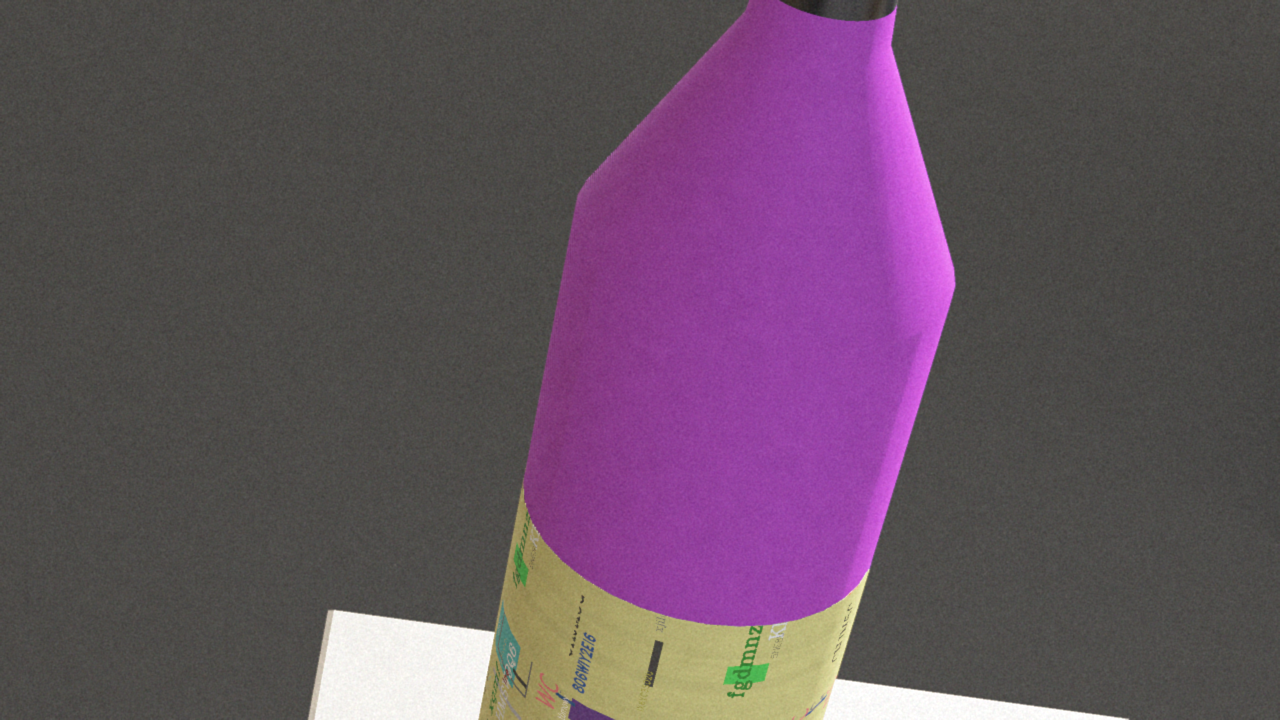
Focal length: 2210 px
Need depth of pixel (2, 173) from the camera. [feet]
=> 7.9
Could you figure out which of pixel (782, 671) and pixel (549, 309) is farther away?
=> pixel (549, 309)
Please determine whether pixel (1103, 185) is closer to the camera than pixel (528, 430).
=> nope
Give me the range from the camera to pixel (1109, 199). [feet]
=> 9.3
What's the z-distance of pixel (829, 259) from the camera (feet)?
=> 1.5
